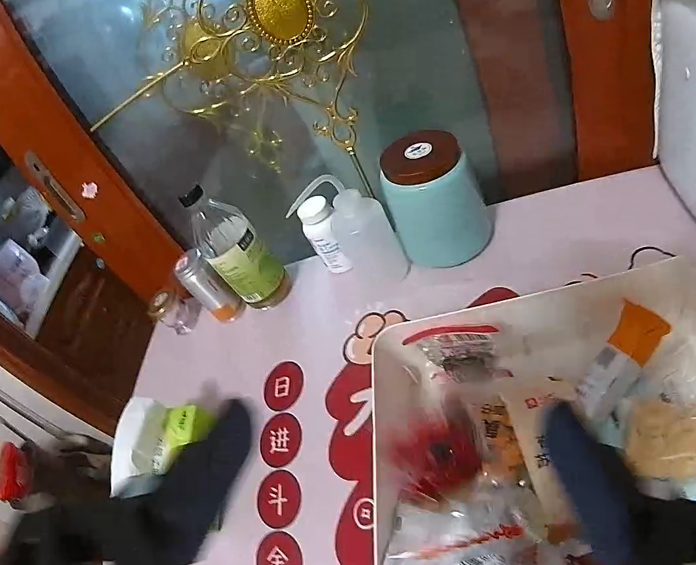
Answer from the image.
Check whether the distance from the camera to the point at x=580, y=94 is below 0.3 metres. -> no
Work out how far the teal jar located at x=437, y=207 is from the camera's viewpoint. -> 0.406 metres
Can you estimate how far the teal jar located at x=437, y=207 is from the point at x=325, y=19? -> 0.243 metres
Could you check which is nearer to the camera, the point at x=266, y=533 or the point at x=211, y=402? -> the point at x=266, y=533
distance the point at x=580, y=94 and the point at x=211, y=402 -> 0.617 metres
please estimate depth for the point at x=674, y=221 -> 0.368 metres
